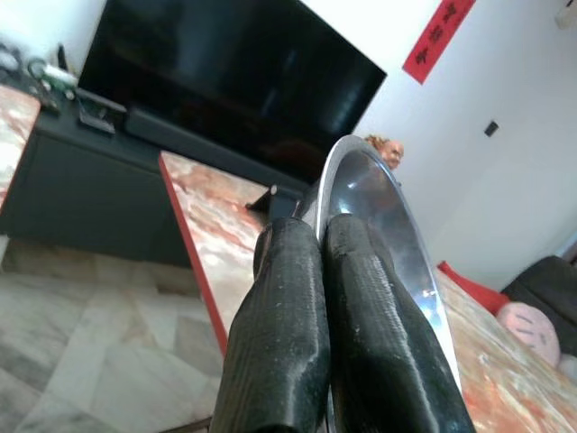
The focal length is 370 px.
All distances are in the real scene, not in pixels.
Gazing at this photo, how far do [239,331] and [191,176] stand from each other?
0.661 metres

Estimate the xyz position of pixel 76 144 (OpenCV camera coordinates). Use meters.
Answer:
(-0.555, -0.180, 0.928)

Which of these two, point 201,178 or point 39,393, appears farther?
point 39,393

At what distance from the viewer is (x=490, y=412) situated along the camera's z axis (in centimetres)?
49.9

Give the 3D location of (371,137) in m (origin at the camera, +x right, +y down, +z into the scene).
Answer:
(0.381, -0.365, 1.717)

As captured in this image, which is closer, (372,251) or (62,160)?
(372,251)

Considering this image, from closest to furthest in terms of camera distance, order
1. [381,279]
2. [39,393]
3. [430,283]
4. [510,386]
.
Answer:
[381,279], [430,283], [510,386], [39,393]

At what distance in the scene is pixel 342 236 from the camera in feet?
0.281

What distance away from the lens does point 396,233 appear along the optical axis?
22.4 cm

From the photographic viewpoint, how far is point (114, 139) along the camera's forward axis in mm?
1074

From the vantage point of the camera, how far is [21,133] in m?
0.487

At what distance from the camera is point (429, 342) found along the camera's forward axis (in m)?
0.060

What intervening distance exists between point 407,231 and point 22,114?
592mm

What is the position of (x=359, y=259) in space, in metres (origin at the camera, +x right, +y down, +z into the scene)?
(0.014, 0.009, 0.073)

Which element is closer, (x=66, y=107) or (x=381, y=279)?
(x=381, y=279)

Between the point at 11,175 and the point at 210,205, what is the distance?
28.0 centimetres

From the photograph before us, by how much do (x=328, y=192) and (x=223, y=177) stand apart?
27.31 inches

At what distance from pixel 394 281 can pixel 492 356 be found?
774mm

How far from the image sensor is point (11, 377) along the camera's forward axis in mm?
910

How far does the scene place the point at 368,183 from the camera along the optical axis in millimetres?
204

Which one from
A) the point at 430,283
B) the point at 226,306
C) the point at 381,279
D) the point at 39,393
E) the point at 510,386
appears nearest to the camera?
the point at 381,279

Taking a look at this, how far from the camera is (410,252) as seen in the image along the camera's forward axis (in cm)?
22.8

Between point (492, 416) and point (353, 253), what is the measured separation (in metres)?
0.564
